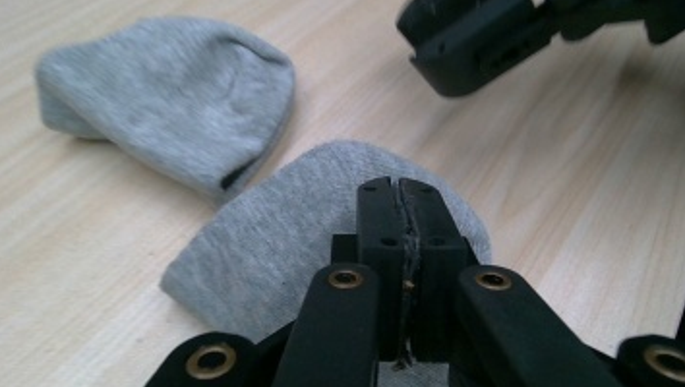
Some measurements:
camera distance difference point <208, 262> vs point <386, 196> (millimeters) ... 27
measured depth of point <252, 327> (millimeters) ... 117
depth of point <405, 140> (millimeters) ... 175
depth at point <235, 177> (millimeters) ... 154
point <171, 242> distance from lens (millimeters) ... 148
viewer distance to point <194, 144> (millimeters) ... 146
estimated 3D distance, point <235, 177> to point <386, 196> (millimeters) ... 75
